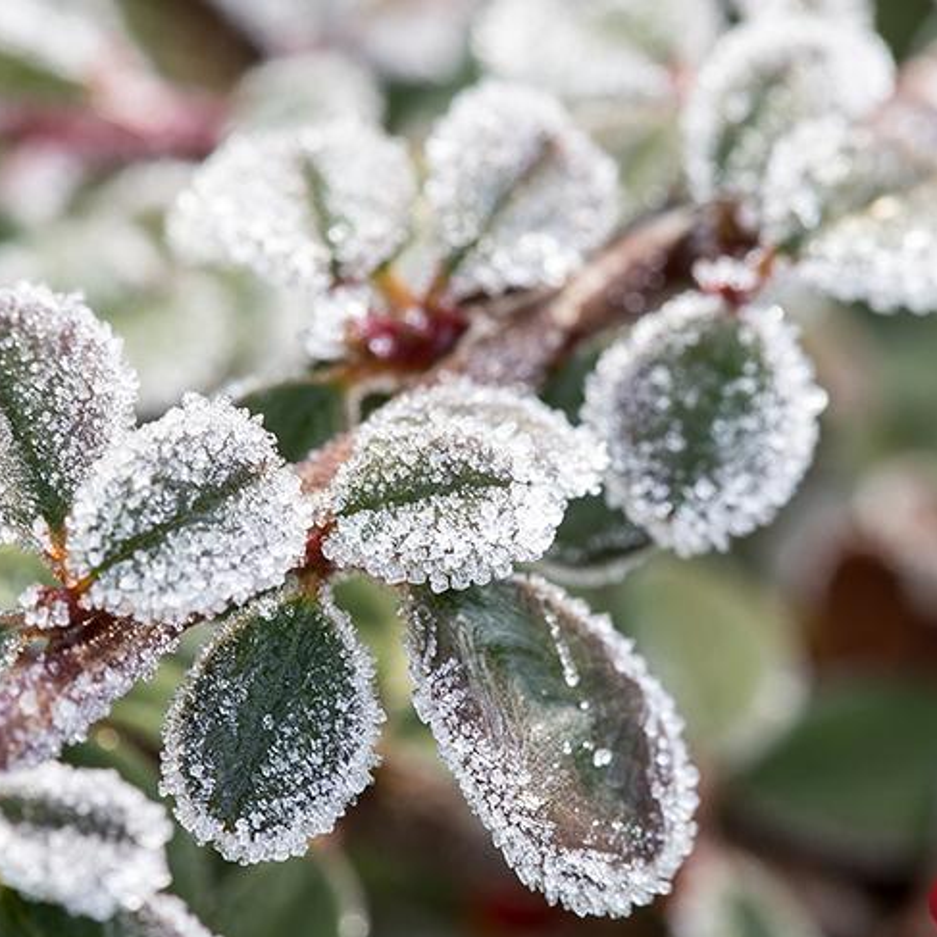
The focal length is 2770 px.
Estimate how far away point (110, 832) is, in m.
0.086
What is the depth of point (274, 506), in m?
0.089
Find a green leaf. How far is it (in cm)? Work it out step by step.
Pixel: (557, 741)
Edge pixels: (456, 591), (657, 891)
Size in pixels = √((657 - 456)² + (891 - 591)²) = 361 px
True size ≈ 1.2 cm
Distance = focal length · true size / size in pixels = 2770 · 1.2 / 361 = 9.2 cm
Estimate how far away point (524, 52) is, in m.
0.123
